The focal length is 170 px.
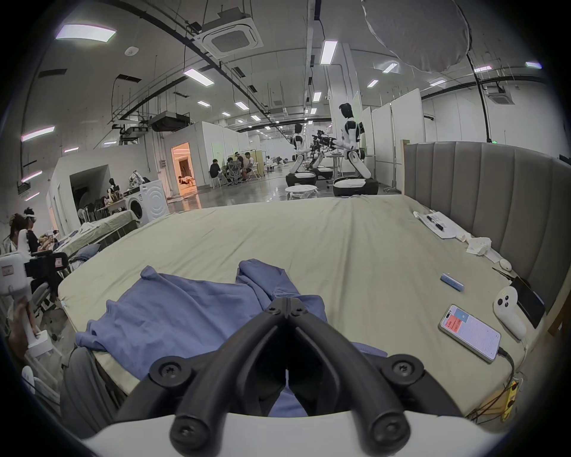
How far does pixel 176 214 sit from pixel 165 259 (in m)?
0.84

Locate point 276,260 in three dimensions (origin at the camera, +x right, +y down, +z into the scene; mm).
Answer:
(-24, 89, 465)

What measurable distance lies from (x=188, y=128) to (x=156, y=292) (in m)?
8.19

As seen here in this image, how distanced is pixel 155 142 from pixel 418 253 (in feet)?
29.51

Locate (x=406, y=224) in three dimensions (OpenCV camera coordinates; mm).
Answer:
(477, -18, 554)

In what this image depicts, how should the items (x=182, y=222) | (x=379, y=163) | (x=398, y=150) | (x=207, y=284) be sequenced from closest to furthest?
(x=207, y=284)
(x=182, y=222)
(x=398, y=150)
(x=379, y=163)

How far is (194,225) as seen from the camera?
858 millimetres

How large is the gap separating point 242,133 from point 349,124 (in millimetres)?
6514

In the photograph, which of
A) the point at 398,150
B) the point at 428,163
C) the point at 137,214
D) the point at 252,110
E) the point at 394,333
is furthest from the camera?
the point at 252,110

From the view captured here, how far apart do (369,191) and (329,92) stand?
4979 millimetres

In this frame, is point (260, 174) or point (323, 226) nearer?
point (323, 226)

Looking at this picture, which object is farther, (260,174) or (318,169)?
(260,174)

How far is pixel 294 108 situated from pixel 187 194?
6.34 metres

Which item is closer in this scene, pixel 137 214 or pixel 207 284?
pixel 207 284

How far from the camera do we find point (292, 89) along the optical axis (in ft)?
19.40

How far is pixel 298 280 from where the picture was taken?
14.92 inches

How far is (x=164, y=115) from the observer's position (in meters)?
4.32

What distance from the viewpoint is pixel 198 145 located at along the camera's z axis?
618.4 centimetres

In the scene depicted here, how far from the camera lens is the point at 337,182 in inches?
99.66

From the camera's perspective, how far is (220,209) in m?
1.12

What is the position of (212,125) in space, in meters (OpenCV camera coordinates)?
(-3.353, -4.793, 6.424)

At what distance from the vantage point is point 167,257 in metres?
0.54

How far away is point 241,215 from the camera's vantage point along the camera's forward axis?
90.6cm
